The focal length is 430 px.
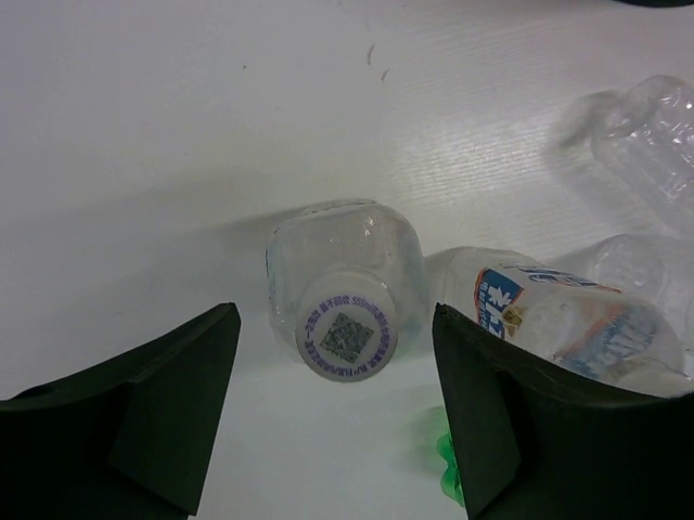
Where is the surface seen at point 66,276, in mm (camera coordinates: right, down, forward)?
(-207, 12, 306)

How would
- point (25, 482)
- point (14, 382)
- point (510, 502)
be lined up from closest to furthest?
1. point (25, 482)
2. point (510, 502)
3. point (14, 382)

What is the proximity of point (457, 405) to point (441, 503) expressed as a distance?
279 mm

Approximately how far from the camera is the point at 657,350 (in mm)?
164

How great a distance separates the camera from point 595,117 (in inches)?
11.73

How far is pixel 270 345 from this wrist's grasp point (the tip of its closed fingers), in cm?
18.3

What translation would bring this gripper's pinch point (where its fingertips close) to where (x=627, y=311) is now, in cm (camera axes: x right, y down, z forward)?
(11.7, 0.2, 1.9)

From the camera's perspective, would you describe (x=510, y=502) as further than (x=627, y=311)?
No

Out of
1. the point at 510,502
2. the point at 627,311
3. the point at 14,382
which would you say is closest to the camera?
the point at 510,502

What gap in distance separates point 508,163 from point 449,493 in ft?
0.79

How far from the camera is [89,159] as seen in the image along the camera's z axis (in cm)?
29.4

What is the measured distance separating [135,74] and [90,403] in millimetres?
285

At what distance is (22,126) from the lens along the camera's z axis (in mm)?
289

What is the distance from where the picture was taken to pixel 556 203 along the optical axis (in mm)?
307

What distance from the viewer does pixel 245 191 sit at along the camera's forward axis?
11.81 inches

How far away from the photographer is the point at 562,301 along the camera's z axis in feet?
0.57

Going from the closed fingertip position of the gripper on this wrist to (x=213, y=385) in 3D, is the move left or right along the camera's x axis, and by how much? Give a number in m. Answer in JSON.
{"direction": "left", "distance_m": 0.034}

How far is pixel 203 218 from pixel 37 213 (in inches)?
4.63

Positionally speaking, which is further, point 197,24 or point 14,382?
point 14,382

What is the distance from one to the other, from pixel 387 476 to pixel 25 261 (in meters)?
0.32

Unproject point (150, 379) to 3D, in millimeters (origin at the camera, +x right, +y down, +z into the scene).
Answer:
(-41, 24, 86)

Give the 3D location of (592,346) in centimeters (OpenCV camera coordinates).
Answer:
(9.4, 3.3, 16.4)

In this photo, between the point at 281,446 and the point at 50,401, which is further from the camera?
the point at 281,446

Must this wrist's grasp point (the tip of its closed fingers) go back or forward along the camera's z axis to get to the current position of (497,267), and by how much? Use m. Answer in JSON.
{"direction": "forward", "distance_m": 0.090}

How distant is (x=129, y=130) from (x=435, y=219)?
22.3 cm

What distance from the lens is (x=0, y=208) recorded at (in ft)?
0.98

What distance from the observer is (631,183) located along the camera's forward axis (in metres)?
0.31
